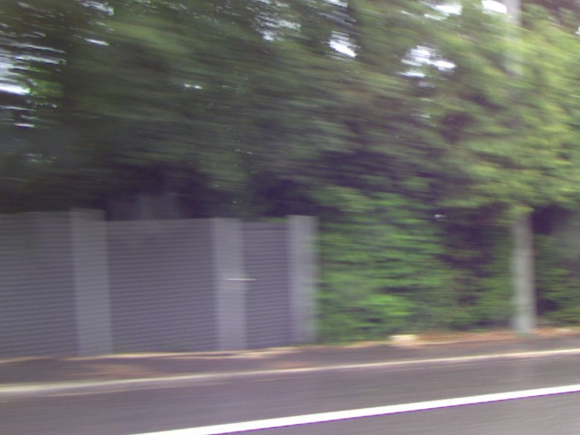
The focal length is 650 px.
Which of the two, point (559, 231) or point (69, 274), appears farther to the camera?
point (559, 231)

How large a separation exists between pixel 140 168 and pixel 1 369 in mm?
4261

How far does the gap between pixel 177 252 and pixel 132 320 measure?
1.05 meters

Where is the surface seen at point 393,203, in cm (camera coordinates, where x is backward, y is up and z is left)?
(-1016, 21, -164)

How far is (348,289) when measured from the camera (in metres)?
9.99

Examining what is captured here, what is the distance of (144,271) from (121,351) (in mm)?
1108

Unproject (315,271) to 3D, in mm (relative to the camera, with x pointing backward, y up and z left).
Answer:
(-10177, -812, -420)

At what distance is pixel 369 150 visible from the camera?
981 centimetres

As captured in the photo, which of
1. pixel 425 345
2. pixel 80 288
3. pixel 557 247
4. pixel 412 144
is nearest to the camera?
pixel 80 288

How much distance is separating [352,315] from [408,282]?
4.36 ft

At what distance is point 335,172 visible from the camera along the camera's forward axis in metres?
10.5

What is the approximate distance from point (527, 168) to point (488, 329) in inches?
114

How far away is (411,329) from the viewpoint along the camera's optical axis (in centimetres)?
1075

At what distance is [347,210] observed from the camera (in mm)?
10048

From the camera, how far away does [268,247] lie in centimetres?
983

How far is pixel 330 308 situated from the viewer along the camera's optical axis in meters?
9.93

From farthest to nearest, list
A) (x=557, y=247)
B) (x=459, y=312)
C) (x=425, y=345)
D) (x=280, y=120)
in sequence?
1. (x=557, y=247)
2. (x=459, y=312)
3. (x=425, y=345)
4. (x=280, y=120)

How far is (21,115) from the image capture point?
8441 mm

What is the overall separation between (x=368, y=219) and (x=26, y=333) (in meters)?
4.91

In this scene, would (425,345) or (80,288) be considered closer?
(80,288)

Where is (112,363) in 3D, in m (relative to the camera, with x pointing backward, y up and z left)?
(-7.77, -1.63, 2.01)

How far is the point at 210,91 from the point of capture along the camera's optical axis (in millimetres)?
8328

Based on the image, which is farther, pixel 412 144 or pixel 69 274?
pixel 412 144
